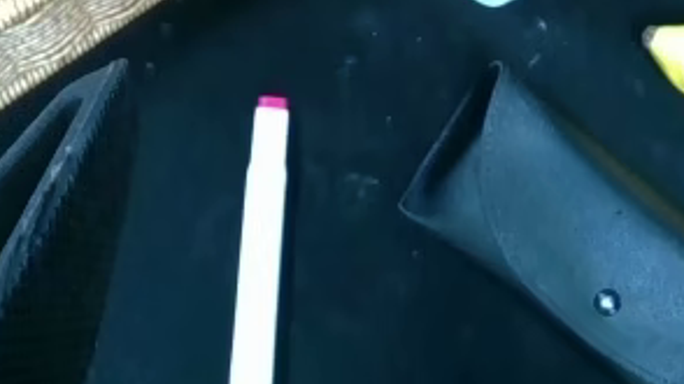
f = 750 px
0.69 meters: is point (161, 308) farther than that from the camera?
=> No
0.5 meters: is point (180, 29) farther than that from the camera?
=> No
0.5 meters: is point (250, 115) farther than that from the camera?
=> No
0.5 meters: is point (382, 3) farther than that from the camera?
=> No
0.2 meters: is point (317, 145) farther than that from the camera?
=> Yes
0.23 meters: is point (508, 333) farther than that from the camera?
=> Yes
